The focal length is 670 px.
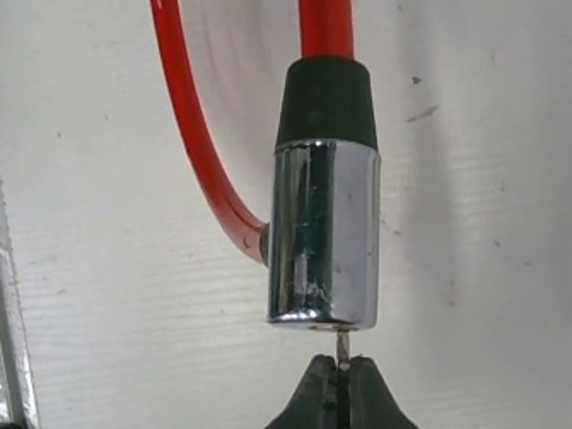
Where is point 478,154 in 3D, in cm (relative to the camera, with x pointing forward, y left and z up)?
(31.0, -9.1, 2.8)

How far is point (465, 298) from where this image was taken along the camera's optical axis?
310mm

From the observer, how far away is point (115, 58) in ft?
1.199

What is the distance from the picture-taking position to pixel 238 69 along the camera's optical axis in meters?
0.346

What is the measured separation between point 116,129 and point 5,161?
0.069m

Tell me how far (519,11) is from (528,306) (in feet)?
0.447

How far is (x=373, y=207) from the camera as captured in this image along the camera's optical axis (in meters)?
0.150

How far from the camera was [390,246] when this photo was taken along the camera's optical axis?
1.054ft

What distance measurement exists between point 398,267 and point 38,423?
223 mm

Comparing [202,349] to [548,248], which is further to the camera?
[202,349]

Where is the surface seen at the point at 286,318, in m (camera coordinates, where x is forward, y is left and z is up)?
(0.144, 0.000, -0.023)

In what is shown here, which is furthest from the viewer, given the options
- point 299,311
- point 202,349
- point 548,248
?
point 202,349

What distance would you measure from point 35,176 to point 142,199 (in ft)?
0.212

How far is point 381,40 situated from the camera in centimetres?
32.6

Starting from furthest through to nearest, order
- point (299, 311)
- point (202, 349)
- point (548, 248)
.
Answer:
point (202, 349)
point (548, 248)
point (299, 311)

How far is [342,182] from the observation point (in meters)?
0.146

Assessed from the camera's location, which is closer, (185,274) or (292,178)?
(292,178)

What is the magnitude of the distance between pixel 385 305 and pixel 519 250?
6.9 cm

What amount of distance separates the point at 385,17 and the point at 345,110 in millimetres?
192

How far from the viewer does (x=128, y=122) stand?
1.189 ft

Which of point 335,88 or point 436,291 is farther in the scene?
point 436,291

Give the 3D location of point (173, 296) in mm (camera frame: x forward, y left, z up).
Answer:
(353, 58, -43)

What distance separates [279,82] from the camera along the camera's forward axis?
0.340m
